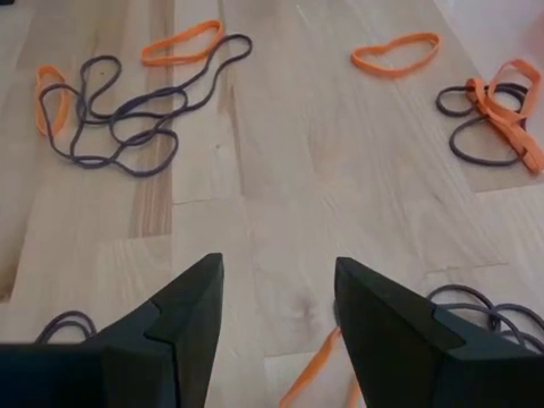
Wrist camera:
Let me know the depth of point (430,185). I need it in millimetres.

From where the picture was taken, point (430,185) is about 234 millimetres away.

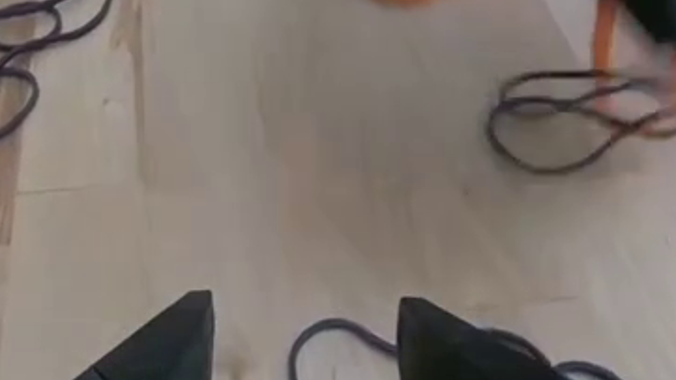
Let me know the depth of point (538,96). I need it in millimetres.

From where the picture was taken, point (538,96) is about 261 millimetres away.

